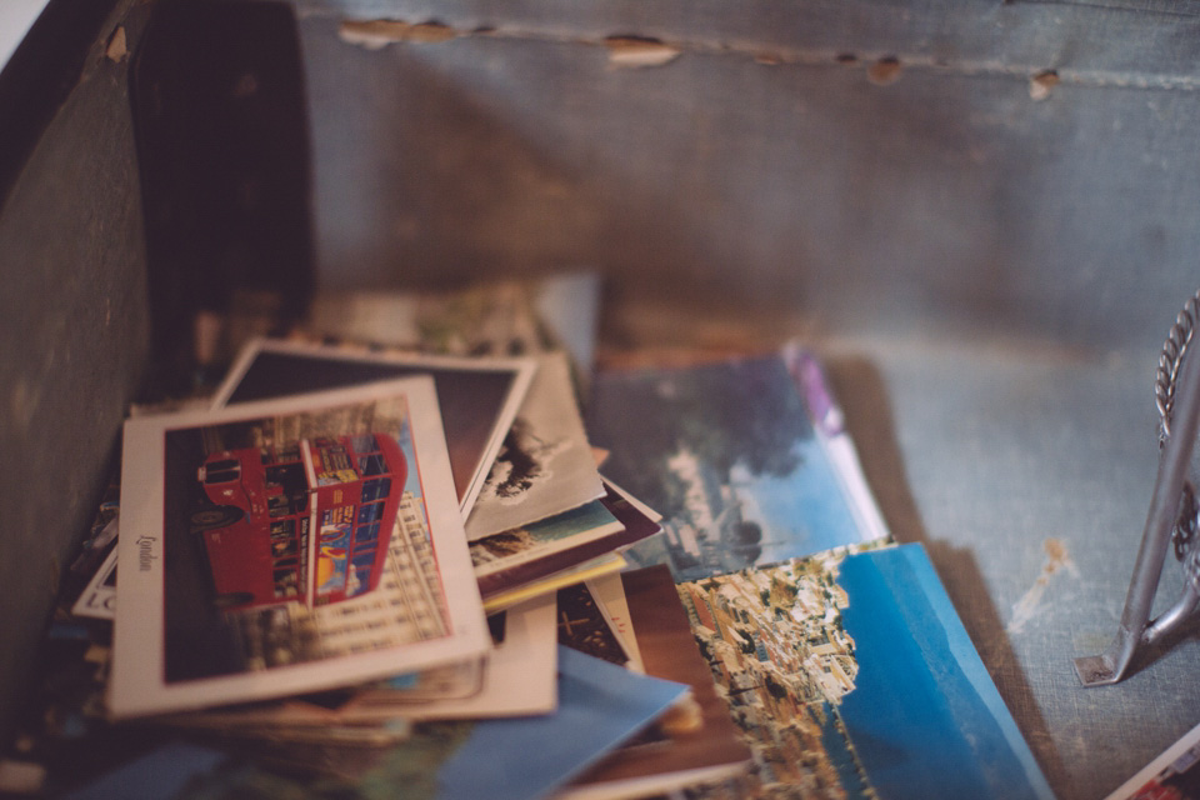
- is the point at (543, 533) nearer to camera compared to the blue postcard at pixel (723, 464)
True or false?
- True.
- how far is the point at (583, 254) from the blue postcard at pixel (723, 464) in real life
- 14.0 centimeters.
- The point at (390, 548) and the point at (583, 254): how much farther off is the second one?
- 15.0 centimeters.
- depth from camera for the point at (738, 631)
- 45.6 centimeters.
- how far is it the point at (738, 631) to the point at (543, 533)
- 8.6 centimeters.
